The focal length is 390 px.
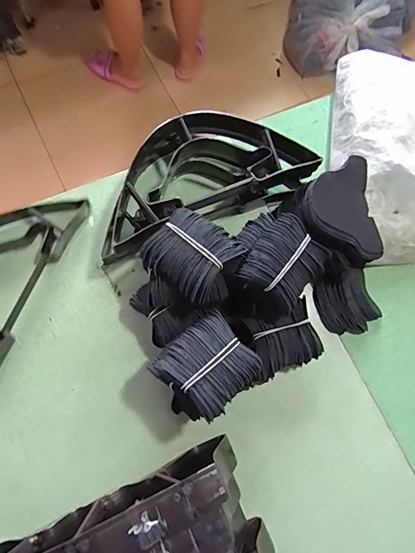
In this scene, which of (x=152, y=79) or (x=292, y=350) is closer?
(x=292, y=350)

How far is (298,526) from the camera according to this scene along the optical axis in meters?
0.46

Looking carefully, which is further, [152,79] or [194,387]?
[152,79]

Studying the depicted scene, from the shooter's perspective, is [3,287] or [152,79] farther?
[152,79]

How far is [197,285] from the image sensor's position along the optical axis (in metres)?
0.40

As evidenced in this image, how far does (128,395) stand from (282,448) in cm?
20.0

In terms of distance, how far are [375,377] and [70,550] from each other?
1.315 ft

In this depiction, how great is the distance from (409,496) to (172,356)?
0.35 m

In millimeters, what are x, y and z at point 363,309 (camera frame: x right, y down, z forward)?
(210, 45, 522)

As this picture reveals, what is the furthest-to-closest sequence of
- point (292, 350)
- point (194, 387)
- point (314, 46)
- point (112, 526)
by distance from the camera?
point (314, 46)
point (292, 350)
point (194, 387)
point (112, 526)

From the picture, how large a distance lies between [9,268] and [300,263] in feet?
1.21

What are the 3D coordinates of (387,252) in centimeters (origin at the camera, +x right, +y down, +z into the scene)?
(25.0, -3.3, 54.0)

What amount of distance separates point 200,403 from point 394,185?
390 millimetres

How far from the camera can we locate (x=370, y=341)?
0.53 metres

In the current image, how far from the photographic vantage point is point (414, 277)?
556 mm

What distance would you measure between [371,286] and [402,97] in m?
0.29

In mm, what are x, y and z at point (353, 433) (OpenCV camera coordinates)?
(184, 197, 489)

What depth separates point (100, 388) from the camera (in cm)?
47.5

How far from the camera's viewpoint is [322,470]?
473mm

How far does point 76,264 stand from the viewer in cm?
51.3

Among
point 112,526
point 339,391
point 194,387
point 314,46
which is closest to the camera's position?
point 112,526

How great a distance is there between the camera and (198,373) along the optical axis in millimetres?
371

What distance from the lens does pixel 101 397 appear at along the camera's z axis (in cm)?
47.4
